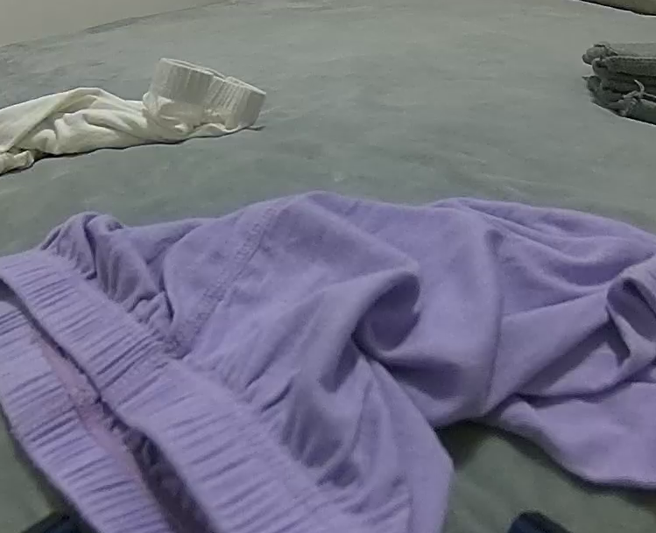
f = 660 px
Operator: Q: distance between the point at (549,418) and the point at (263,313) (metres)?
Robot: Roughly 0.085 m in a straight line.
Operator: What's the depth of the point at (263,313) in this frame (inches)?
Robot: Maybe 7.3 in.
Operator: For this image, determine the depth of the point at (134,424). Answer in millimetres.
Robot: I'd say 153 mm.
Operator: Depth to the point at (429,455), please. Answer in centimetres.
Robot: It's 14.3 cm away.
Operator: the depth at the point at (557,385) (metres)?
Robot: Roughly 0.175 m.
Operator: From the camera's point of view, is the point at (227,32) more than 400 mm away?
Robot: yes
